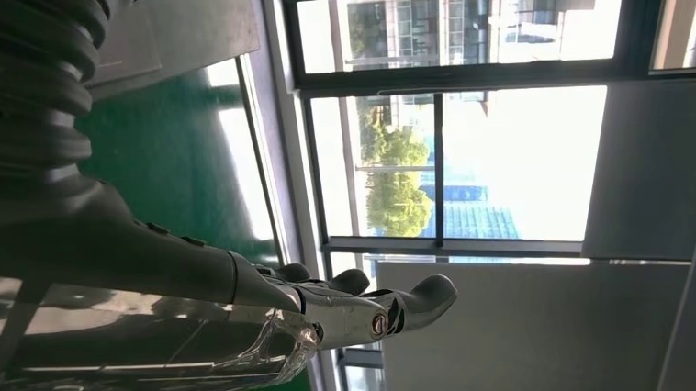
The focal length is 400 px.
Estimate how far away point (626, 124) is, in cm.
149.9
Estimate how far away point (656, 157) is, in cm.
149.3
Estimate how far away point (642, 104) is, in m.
1.469
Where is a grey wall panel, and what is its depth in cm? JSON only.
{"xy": [647, 161], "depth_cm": 150.5}
